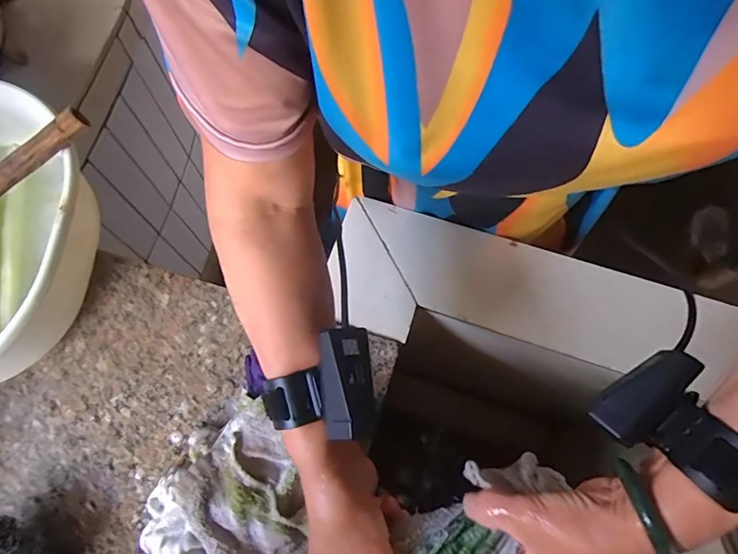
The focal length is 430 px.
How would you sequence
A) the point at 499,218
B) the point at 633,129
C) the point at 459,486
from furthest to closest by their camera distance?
the point at 459,486 → the point at 499,218 → the point at 633,129

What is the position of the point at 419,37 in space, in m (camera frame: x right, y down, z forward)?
(0.019, -0.093, 0.169)

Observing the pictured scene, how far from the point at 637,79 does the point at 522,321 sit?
325mm

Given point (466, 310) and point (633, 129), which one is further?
point (466, 310)

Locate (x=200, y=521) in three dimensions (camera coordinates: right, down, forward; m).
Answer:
(-0.136, 0.196, 0.339)

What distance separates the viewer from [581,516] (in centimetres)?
27.4

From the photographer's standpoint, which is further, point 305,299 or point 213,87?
point 305,299

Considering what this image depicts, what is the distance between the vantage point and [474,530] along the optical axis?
315 mm

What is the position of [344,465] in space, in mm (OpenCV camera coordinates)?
(-18, 131, 301)

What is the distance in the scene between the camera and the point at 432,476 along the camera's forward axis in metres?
1.02

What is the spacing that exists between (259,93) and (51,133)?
272 millimetres

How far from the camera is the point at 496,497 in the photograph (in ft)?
1.00

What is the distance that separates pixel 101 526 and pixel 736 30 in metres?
0.54

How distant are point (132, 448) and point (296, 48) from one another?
1.308ft

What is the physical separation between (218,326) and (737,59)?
0.43 metres

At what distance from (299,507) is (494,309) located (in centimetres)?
27.2

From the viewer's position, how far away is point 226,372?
0.43m

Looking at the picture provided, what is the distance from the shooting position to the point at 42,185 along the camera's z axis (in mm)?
435

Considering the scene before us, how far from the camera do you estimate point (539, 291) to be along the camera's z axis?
0.48 metres

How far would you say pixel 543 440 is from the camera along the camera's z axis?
1.03m

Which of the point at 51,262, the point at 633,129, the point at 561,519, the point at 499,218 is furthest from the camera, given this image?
the point at 499,218

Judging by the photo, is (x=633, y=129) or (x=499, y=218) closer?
(x=633, y=129)

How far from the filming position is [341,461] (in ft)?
0.98
